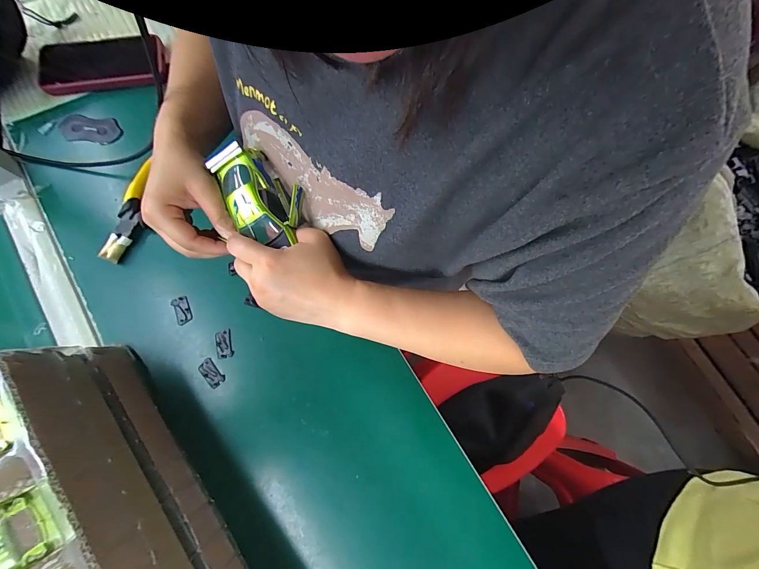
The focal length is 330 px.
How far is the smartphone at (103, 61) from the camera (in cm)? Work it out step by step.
Edge pixels: (37, 73), (168, 59)
Physical span across the view ~ 18.9 cm
Apparent span = sqrt((168 - 37)**2 + (73 - 59)**2) = 132 px
Depth = focal length * physical span / apparent span = 330 * 18.9 / 132 = 47.2 cm
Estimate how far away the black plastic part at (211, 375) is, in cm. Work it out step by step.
Edge pixels: (202, 361), (220, 384)
Physical span across the view ~ 3.5 cm
Apparent span = sqrt((220 - 202)**2 + (384 - 361)**2) = 29 px
Depth = focal length * physical span / apparent span = 330 * 3.5 / 29 = 39.8 cm
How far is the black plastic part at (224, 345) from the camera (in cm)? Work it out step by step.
Edge pixels: (222, 330), (226, 358)
Physical span across the view ~ 3.5 cm
Apparent span = sqrt((226 - 222)**2 + (358 - 330)**2) = 28 px
Depth = focal length * physical span / apparent span = 330 * 3.5 / 28 = 41.2 cm
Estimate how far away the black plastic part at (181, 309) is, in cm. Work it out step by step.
Edge pixels: (177, 297), (187, 323)
Physical span across the view ~ 3.5 cm
Apparent span = sqrt((187 - 177)**2 + (323 - 297)**2) = 28 px
Depth = focal length * physical span / apparent span = 330 * 3.5 / 28 = 41.2 cm
